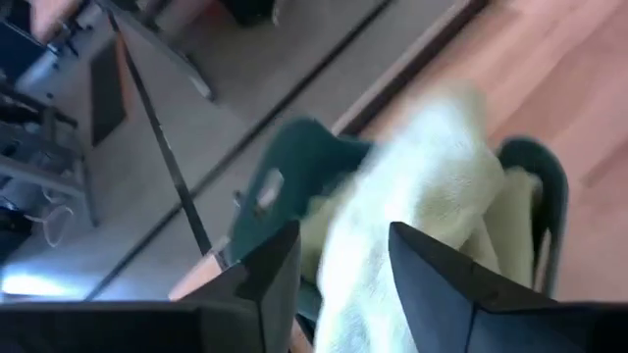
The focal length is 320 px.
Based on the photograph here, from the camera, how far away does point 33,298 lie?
2165 millimetres

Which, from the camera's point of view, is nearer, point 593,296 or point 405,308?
point 405,308

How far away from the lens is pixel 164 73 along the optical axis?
2541 millimetres

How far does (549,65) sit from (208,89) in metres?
2.023

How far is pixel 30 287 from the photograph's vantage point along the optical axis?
2.245 metres

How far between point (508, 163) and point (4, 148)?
10.367ft

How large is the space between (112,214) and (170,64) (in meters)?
1.259

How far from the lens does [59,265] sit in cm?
218.8

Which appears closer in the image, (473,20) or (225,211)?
(473,20)

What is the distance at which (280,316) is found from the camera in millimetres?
73

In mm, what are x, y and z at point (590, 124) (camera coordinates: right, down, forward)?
(289, -59, 333)

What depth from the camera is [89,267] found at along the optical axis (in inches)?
79.04

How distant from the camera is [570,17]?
0.384m

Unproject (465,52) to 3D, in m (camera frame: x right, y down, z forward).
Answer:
(0.203, -0.174, 0.431)

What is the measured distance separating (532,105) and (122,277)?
6.909 ft

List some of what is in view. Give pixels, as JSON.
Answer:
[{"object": "towel", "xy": [422, 176]}]

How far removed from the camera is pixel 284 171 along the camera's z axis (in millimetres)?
382

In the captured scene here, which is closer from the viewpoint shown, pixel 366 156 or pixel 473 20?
pixel 366 156
